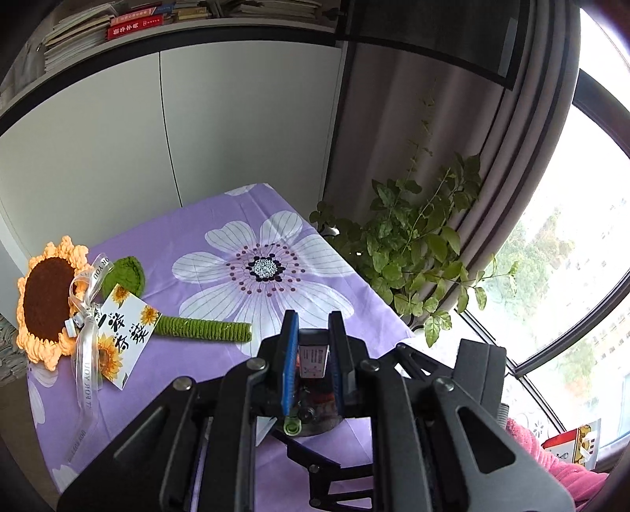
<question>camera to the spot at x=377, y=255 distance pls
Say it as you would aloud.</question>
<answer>Fifty centimetres.</answer>
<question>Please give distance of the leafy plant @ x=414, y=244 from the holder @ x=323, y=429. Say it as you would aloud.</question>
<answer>Fifty-five centimetres.</answer>
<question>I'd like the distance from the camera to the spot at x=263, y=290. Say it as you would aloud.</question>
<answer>Thirty-one centimetres.</answer>
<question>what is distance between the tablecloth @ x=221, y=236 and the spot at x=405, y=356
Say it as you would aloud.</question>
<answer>Thirty-one centimetres.</answer>
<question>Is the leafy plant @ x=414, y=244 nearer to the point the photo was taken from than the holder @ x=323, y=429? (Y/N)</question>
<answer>N.</answer>
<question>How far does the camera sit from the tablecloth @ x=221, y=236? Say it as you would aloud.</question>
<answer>Thirty-six centimetres.</answer>
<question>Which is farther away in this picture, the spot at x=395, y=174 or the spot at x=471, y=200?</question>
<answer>The spot at x=395, y=174.</answer>
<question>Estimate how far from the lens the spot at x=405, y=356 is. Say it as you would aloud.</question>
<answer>Seventeen centimetres.</answer>
